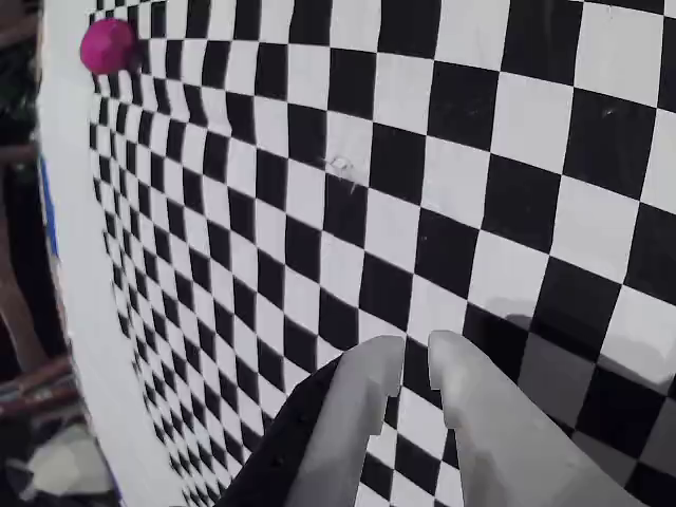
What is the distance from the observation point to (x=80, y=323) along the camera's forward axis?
1.717 feet

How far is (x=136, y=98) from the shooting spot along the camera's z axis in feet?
0.95

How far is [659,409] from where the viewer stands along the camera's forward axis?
115mm

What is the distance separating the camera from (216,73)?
21.4 centimetres

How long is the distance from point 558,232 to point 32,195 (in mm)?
876

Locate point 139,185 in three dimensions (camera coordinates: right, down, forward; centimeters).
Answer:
(-13.3, -3.6, 29.6)

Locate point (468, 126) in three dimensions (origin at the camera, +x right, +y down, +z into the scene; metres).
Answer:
(0.022, -0.030, 0.138)

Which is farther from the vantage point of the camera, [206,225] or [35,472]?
[35,472]

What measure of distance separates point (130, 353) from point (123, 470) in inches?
12.06

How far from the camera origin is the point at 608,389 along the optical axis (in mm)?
125

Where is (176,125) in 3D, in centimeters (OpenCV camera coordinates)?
(-9.5, -5.9, 25.2)

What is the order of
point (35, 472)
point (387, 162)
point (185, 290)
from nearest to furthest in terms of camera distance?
point (387, 162) → point (185, 290) → point (35, 472)

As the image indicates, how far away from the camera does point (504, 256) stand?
139 mm

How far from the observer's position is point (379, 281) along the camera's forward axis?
0.572 feet

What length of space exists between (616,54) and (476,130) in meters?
0.04

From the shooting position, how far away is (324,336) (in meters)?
0.20

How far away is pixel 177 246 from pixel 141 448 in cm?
30.1

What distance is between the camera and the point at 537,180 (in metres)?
0.13

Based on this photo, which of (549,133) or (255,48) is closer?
(549,133)

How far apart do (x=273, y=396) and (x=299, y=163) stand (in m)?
0.11

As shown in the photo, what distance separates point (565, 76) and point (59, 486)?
2.13m

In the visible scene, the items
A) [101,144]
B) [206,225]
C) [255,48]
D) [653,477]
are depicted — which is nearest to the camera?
[653,477]
